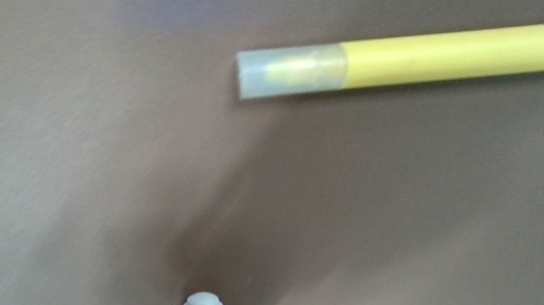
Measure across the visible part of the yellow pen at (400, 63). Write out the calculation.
Actual size ≈ 1.5 cm
Opposite edges: (398, 38), (402, 83)
Size in the image = sqrt((402 - 398)^2 + (83 - 38)^2) = 45 px
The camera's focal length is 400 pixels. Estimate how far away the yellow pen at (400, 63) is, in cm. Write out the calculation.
Distance = focal length * actual size / size in the image = 400 * 1.5 / 45 = 13.3 cm
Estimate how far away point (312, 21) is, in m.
0.138
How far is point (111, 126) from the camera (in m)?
0.144
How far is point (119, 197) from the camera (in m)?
0.151
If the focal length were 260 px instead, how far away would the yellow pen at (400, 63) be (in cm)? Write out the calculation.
Distance = focal length * actual size / size in the image = 260 * 1.5 / 45 = 8.7 cm
